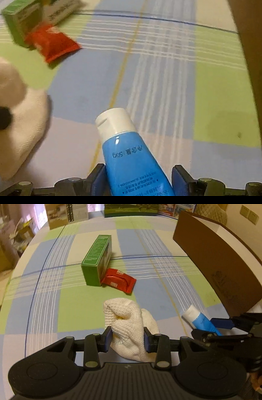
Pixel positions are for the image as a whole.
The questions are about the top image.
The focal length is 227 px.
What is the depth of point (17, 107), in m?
0.175
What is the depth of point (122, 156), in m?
0.131
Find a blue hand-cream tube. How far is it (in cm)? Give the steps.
Location: (136, 173)
Edge pixels: (110, 192), (161, 168)
Size in the image = √((161 - 110)² + (192 - 168)²) = 56 px
Real size ≈ 3.2 cm
Depth = focal length × real size / size in the image = 227 × 3.2 / 56 = 13.0 cm
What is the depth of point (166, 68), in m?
0.227
